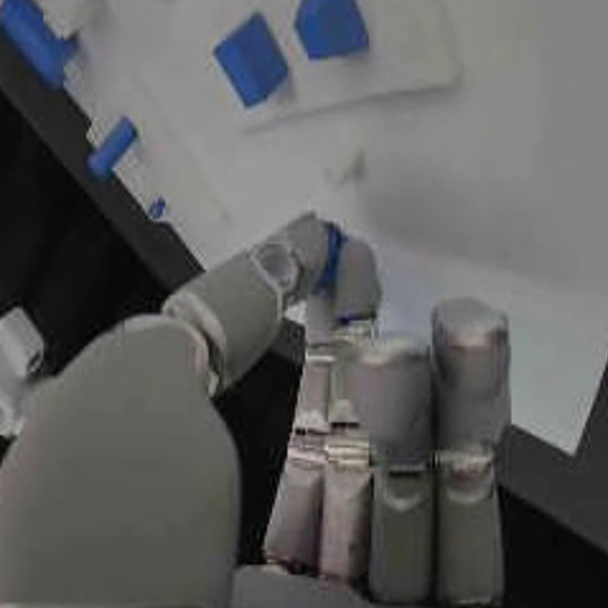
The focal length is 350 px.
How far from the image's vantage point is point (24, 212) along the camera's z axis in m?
0.669

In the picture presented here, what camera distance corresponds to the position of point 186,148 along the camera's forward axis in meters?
0.207

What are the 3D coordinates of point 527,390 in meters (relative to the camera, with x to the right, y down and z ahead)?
(0.113, 0.030, 0.153)

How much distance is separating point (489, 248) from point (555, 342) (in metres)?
0.044

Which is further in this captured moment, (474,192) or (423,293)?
(423,293)

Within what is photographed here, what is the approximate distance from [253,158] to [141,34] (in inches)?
3.18

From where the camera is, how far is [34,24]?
15.9 centimetres

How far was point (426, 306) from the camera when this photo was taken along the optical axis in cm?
17.3

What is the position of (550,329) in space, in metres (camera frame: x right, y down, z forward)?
(0.101, 0.005, 0.122)

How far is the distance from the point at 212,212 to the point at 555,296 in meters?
0.222

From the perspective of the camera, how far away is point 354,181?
14.7 cm

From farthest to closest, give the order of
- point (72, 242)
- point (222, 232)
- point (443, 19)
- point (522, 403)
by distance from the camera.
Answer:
point (72, 242)
point (222, 232)
point (522, 403)
point (443, 19)

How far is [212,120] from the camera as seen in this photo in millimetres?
172

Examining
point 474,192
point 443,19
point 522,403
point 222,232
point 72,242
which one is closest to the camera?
point 443,19

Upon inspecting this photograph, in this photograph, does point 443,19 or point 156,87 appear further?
point 156,87

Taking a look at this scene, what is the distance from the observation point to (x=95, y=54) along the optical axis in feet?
0.614

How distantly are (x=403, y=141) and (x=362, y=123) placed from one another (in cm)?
1.6

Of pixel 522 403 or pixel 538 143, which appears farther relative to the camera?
pixel 522 403

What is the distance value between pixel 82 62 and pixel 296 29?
8.69 inches

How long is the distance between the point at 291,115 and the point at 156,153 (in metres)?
0.133

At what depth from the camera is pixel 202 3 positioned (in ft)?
0.384

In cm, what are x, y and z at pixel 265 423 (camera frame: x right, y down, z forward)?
(-8.6, 21.8, 76.7)

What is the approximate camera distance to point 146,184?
281mm
